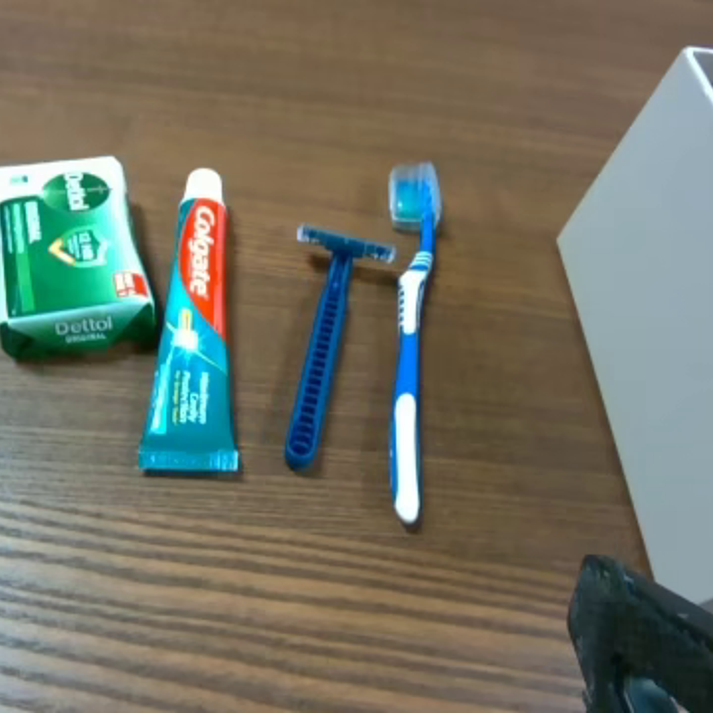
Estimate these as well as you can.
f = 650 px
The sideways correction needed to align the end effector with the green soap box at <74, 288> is 70 mm to the left.
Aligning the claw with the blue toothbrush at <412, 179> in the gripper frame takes 73 mm to the right and 11 mm up.
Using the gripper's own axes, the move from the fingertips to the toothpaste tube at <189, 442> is 27 mm to the left, 53 mm down and 118 mm forward.
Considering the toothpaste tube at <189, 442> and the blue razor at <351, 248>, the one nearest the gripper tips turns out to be the toothpaste tube.
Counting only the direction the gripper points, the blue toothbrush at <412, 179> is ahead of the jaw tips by 260 mm.
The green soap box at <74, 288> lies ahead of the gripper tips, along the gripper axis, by 152 mm.
